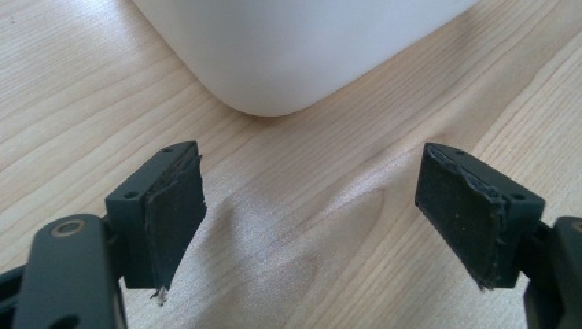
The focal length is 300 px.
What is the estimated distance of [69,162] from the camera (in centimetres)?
13.2

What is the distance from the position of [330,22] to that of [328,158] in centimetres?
5.6

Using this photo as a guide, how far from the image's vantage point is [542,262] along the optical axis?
0.065 metres

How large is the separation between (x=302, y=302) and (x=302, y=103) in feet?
0.258

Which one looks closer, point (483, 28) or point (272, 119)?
point (272, 119)

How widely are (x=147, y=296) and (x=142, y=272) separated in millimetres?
45

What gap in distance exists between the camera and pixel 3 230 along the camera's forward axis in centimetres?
11.9

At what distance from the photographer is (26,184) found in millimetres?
127

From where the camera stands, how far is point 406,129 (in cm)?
13.7

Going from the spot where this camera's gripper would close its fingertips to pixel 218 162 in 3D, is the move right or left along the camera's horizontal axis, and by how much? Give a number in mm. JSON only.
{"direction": "left", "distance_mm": 42}

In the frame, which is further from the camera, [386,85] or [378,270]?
[386,85]

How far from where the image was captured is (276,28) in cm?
9.0

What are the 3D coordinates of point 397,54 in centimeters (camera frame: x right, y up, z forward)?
(5.6, 5.9, 15.7)

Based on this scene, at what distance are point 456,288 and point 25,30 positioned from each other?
25.0 centimetres

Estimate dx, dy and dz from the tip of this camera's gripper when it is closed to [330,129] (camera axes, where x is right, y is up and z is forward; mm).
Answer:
(8, 18, 26)

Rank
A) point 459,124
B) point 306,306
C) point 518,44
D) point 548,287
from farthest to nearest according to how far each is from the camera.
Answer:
point 518,44
point 459,124
point 306,306
point 548,287

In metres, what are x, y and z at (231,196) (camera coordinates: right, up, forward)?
(-0.025, -0.013, 0.124)

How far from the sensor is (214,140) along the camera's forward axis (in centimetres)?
13.6

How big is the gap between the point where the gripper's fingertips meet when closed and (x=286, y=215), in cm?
2.4

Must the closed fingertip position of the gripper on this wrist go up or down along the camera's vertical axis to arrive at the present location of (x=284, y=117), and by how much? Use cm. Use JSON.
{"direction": "up", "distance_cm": 2.4}

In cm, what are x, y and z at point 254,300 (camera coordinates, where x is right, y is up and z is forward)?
(-1.3, -4.9, 10.7)

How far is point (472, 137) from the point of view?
0.135m

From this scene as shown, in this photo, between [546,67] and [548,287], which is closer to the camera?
[548,287]

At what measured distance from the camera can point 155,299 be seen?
0.351 ft

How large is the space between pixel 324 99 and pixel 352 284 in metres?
0.084

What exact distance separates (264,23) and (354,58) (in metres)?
0.049

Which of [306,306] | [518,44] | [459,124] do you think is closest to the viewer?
[306,306]
